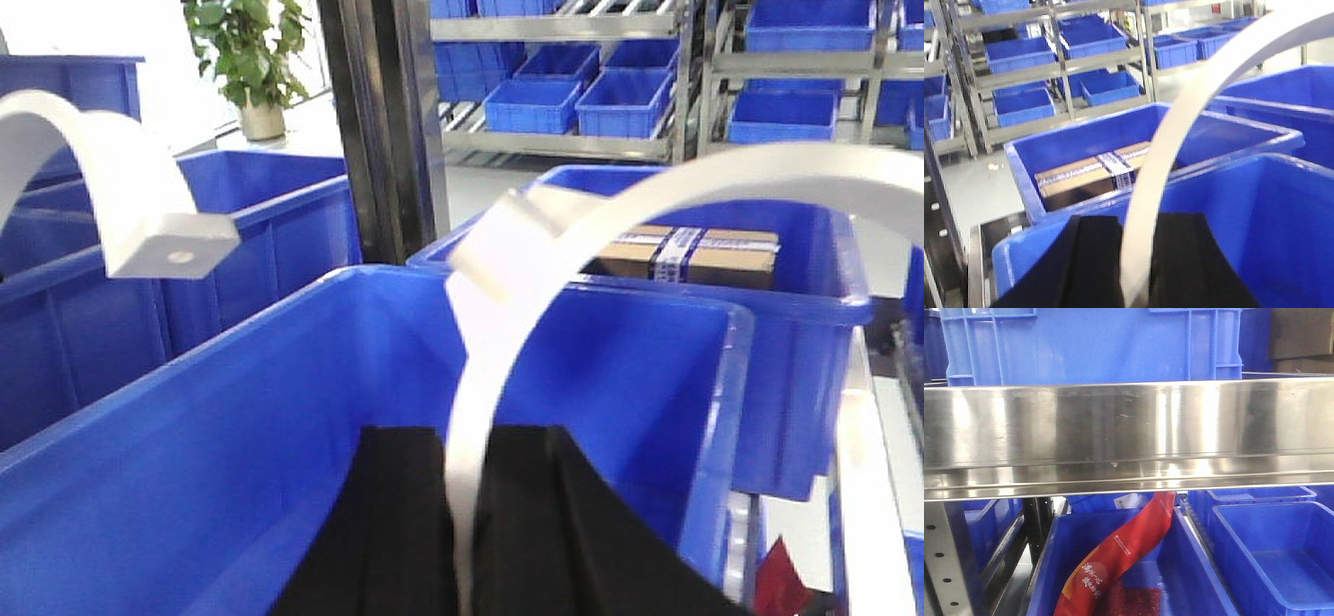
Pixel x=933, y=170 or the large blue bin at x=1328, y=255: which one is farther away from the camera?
pixel x=933, y=170
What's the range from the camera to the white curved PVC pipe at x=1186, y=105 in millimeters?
111 millimetres
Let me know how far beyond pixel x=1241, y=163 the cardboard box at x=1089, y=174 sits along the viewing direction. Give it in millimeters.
330 millimetres
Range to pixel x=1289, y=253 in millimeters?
527 millimetres
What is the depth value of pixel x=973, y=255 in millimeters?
806 millimetres
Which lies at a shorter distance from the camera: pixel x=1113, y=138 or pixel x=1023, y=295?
pixel x=1023, y=295
